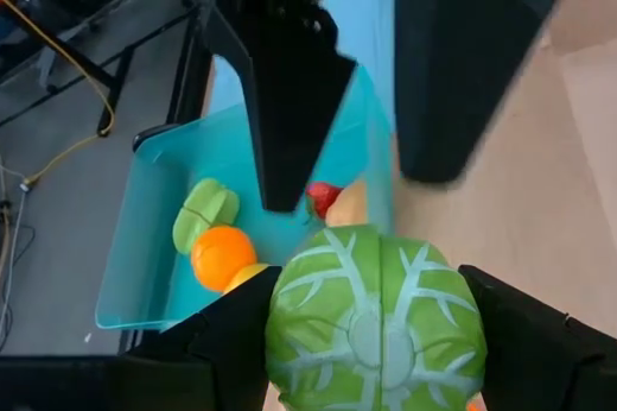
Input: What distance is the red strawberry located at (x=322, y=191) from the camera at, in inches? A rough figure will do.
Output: 12 in.
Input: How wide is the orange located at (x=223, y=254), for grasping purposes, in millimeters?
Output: 52 mm.
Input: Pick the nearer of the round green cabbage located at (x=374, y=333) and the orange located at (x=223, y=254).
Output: The round green cabbage.
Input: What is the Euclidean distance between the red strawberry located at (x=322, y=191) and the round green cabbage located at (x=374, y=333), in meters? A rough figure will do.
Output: 0.23 m.
